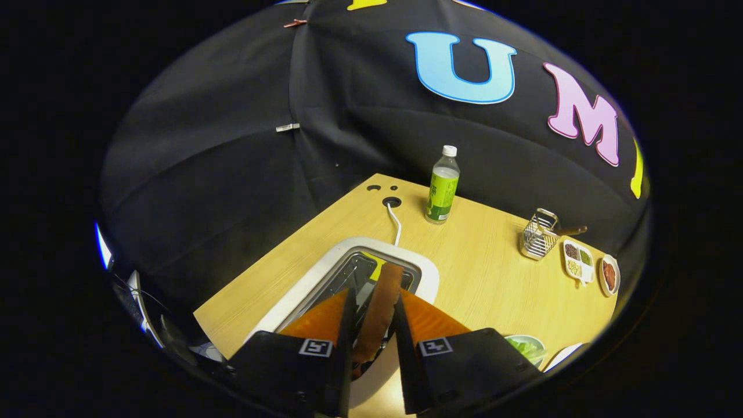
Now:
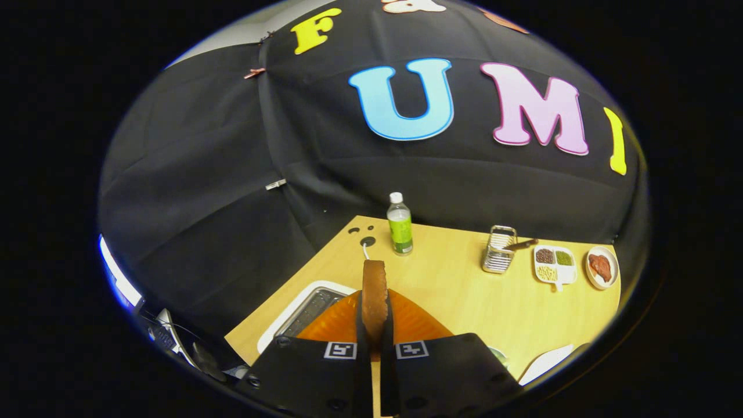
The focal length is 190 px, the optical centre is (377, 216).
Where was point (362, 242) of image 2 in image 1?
[385, 202]
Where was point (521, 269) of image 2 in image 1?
[553, 259]
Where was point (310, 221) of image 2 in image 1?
[318, 174]
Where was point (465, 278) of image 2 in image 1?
[504, 258]
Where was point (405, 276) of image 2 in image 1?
[442, 244]
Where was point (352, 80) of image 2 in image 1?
[409, 37]
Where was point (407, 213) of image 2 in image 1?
[456, 172]
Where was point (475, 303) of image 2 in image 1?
[516, 289]
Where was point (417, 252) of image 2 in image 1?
[451, 223]
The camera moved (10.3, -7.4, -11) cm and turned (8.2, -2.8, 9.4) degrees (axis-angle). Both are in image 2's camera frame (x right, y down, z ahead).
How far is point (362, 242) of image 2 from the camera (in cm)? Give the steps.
Same point in image 1: (385, 202)
Lens distortion: small
With the camera's turn undone = (385, 202) rotated by (-8.2, 2.8, -9.4) degrees = (394, 227)
Shift in x = 394 - 362 = 32 px
Pixels from centre = 394 - 377 = 17 px
Depth = (focal length * move right - pixels from centre * move ahead) / shift = (190 * 10.3 - 17 * (-11)) / 32 = (1957 - (-187)) / 32 = 2144 / 32 = 67.0 cm
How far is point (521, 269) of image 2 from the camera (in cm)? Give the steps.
Same point in image 1: (553, 259)
Lens distortion: too large to triangulate
Estimated depth ~ 40.9 cm
